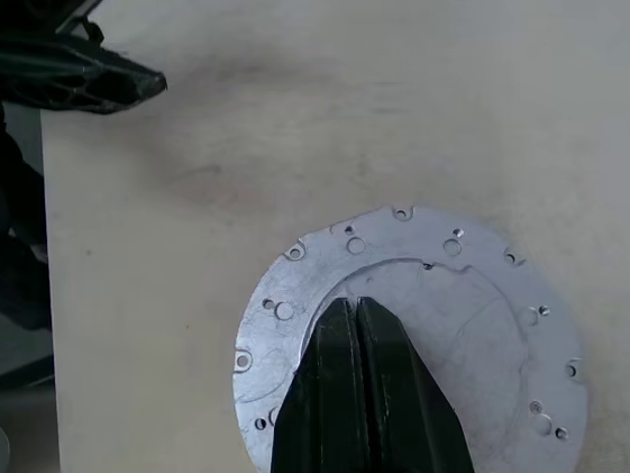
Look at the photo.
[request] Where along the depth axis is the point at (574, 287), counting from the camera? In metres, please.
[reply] 0.165 m
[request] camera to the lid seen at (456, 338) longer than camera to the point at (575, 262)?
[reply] No
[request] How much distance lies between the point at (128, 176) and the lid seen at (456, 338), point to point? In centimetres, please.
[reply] 18.9 cm
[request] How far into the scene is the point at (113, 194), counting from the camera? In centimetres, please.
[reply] 22.4 cm
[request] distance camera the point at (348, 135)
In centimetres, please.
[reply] 22.1 cm
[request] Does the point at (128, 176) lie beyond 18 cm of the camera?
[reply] Yes
